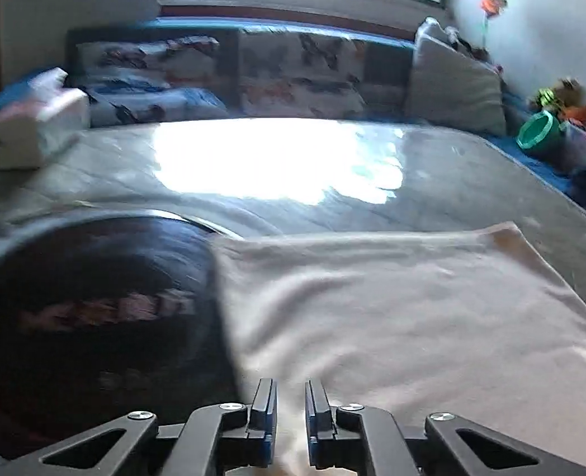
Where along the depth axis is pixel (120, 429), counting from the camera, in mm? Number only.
84

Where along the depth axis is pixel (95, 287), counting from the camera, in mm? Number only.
255

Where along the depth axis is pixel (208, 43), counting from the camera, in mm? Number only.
1690

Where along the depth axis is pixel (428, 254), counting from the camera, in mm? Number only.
321

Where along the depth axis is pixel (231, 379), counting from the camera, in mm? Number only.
210

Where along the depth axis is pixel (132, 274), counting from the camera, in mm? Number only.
271

